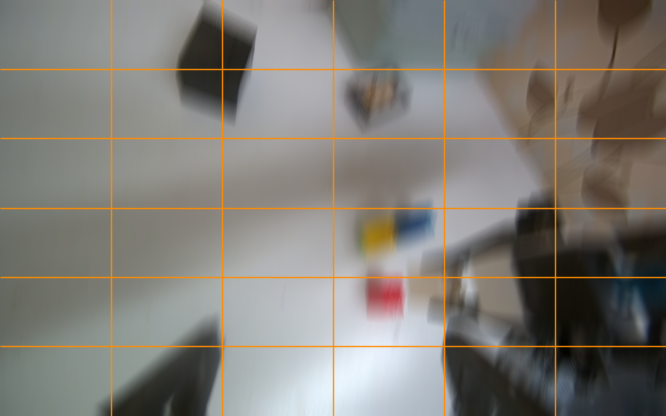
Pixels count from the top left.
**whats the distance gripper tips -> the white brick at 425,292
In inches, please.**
5.9

